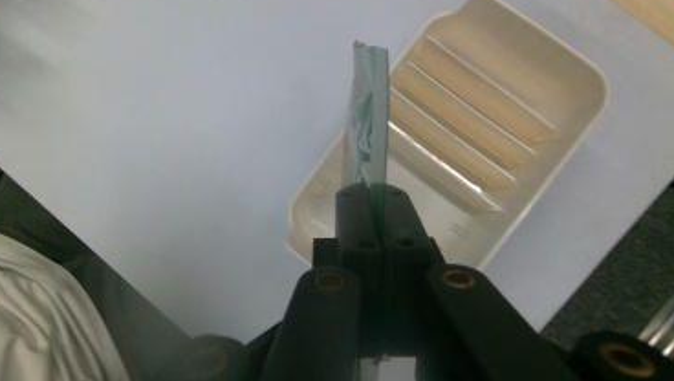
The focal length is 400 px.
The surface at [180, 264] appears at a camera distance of 39.7 centimetres.
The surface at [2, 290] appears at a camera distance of 45.6 centimetres.
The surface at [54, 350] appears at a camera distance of 44.6 centimetres.
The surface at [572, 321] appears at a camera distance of 115.4 centimetres.
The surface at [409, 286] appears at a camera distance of 8.4 centimetres.
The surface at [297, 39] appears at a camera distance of 38.4 centimetres.
